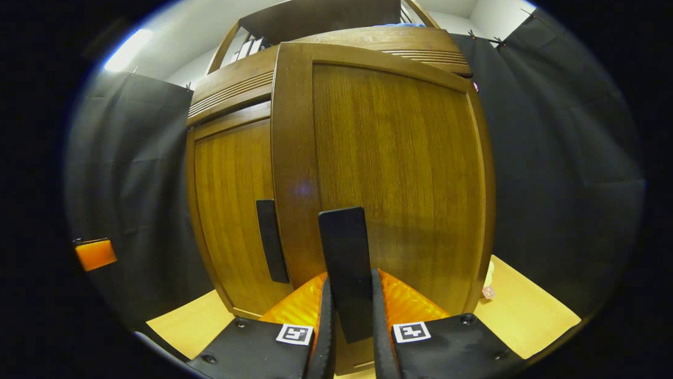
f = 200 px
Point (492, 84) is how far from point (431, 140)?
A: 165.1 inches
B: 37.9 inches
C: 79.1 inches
B
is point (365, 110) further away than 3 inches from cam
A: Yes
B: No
A
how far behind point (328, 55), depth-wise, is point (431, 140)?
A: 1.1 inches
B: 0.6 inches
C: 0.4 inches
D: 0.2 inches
A
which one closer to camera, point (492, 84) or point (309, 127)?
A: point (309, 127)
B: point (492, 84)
A
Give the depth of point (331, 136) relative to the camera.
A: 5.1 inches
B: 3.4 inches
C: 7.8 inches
A
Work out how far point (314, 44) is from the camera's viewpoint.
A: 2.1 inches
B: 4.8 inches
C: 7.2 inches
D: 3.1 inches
B
